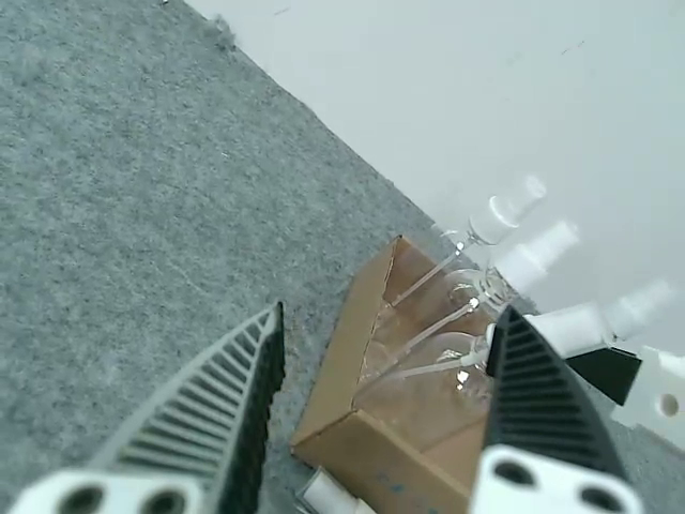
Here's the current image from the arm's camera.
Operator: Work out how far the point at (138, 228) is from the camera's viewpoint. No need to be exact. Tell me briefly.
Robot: The point at (138, 228) sits about 0.26 m away.
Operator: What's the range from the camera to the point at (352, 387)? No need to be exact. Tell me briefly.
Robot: It's 0.22 m away.
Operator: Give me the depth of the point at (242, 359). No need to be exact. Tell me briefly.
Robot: The depth is 0.11 m.
